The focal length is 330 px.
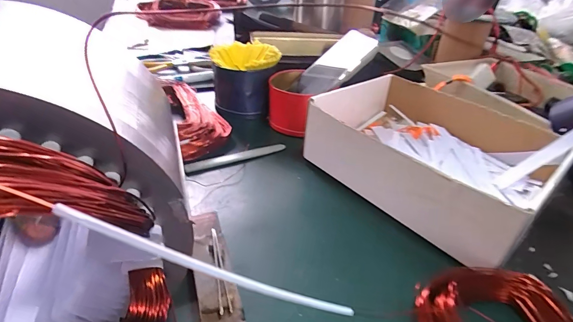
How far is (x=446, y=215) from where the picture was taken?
285 millimetres

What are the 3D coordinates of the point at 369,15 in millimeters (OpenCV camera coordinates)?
(242, -419, 927)

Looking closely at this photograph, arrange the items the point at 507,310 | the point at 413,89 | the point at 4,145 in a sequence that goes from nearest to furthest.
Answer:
the point at 4,145, the point at 507,310, the point at 413,89

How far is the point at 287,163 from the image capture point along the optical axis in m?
0.424

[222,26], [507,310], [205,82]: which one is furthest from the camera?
[222,26]

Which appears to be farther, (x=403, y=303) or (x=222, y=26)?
(x=222, y=26)

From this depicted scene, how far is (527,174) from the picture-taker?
346 millimetres

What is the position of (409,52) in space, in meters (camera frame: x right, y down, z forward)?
(0.293, -0.257, 0.761)

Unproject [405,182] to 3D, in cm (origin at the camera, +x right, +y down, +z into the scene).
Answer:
(11.4, 2.0, 30.6)

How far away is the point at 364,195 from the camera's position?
363 mm

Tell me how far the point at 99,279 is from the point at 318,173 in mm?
287

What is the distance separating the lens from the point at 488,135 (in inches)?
15.79

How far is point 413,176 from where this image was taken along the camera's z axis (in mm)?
293

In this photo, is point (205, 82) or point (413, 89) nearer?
point (413, 89)

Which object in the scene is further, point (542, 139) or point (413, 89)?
point (413, 89)

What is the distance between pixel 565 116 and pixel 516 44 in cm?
42.3

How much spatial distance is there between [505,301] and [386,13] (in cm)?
76.8

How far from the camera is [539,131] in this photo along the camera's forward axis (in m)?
0.360

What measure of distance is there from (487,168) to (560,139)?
0.076 m

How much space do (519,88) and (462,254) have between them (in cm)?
47.0

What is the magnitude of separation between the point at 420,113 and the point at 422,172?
8.17 inches

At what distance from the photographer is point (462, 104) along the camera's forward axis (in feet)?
1.364

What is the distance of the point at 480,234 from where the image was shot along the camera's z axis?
0.266 metres
